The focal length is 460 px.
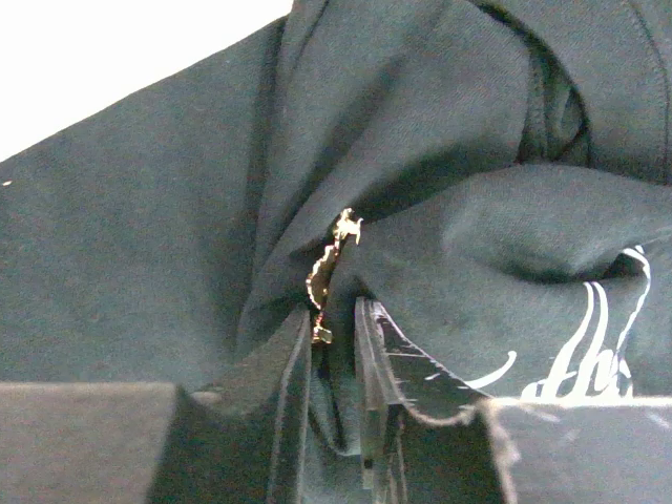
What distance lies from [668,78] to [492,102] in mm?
59

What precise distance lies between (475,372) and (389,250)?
0.180 ft

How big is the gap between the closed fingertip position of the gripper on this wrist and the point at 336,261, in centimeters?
2.0

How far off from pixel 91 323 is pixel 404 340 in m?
0.094

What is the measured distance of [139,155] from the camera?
125mm

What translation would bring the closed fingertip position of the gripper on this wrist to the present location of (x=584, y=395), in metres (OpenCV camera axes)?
(0.087, 0.032, 0.010)

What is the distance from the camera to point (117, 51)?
11.4cm

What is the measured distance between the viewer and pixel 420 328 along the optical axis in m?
0.140

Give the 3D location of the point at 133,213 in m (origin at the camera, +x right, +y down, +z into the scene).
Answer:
(-0.058, -0.011, 0.130)

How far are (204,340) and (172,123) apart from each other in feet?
0.237

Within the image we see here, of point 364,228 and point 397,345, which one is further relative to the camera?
point 364,228

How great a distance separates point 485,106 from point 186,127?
8.7 cm

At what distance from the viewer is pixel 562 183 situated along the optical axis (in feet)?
0.441

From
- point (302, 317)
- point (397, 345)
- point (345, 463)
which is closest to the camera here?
point (397, 345)

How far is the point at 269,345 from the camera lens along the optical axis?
0.344 ft

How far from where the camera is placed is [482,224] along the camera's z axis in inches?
5.13

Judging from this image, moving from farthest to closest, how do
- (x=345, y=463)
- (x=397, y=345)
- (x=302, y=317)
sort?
(x=345, y=463)
(x=302, y=317)
(x=397, y=345)

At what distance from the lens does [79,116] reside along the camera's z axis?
0.379ft

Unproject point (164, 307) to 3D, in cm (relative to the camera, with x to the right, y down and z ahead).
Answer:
(-5.5, 1.8, 14.4)

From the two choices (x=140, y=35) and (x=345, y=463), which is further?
(x=345, y=463)

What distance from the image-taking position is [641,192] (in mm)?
140

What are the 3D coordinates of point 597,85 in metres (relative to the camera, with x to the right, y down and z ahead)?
(0.082, -0.052, 0.141)

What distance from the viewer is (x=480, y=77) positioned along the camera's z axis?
13.2 cm

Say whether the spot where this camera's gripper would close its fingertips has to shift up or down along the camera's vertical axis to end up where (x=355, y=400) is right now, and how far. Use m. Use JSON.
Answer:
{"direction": "down", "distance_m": 0.028}

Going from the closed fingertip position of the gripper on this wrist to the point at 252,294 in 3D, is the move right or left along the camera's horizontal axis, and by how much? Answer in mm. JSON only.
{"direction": "left", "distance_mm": 26}

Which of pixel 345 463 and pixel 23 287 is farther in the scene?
pixel 345 463

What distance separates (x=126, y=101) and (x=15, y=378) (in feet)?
0.286
